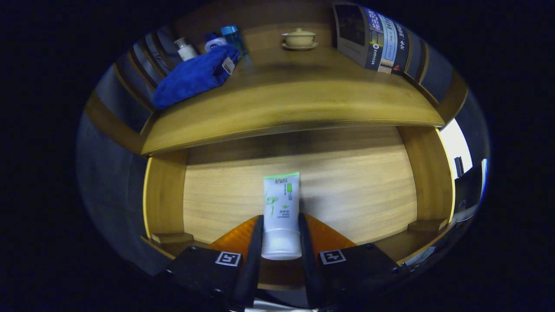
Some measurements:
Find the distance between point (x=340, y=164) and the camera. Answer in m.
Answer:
0.241 m
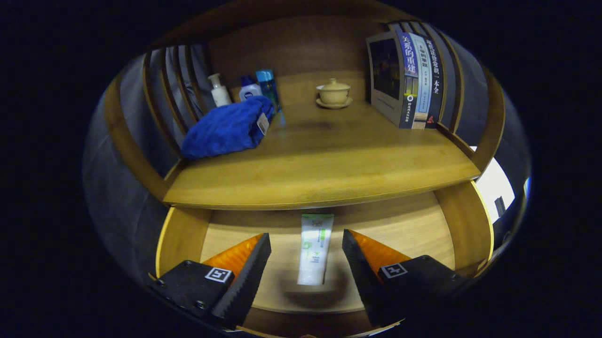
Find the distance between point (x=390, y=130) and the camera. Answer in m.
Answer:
0.244 m
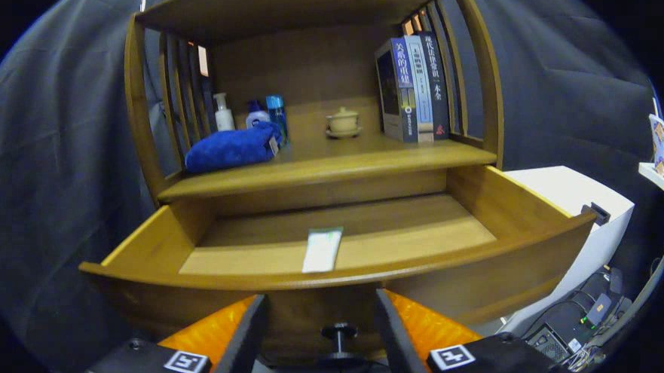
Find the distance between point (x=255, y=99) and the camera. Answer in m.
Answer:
0.612 m
